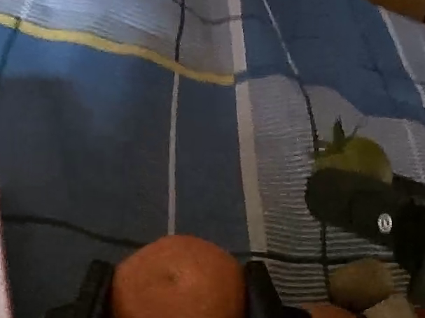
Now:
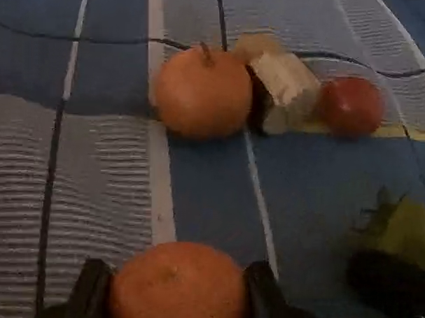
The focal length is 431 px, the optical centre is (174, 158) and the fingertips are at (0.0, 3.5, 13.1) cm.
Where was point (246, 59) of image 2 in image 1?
[361, 305]
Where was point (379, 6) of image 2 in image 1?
out of view
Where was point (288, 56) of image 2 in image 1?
[398, 300]
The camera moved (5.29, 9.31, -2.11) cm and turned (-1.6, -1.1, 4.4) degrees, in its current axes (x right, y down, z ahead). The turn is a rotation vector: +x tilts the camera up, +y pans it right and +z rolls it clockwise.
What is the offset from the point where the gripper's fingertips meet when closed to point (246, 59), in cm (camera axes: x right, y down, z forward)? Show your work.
Match in image 1: (361, 305)
Lens distortion: significant, but it mostly cancels in the depth
Without the rotation = (361, 305) rotated by (1.6, 1.1, -4.4) degrees = (380, 278)
Shift in y = 278 - 59 = 219 px
Pixels from centre = 278 - 158 = 120 px
Depth = (focal length × move down - pixels from centre × move ahead) / shift = (431 × 9.31 - 120 × (-2.11)) / 219 = (4012.61 - (-253.2)) / 219 = 4265.81 / 219 = 19.5 cm
Right of the camera = (x - centre x) × depth / focal length = (246 - 174) × 19.5 / 431 = 3.3 cm
Down from the camera = (y - centre y) × depth / focal length = (59 - 158) × 19.5 / 431 = -4.5 cm
From the fingertips = (right, down, depth) - fingertips = (3.3, -4.5, 19.5) - (0.0, 3.5, 13.1) = (3.3, -8.0, 6.4) cm
Between the fingers? no
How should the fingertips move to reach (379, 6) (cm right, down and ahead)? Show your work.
Match in image 1: out of view, so can't triangulate
Depth ≈ 27.6 cm
Right of the camera ≈ 15.0 cm
Down from the camera ≈ -11.2 cm
From the fingertips = (right, down, depth) - fingertips = (15.0, -11.2, 27.6) - (0.0, 3.5, 13.1) = (15.0, -14.7, 14.5) cm
Between the fingers? no
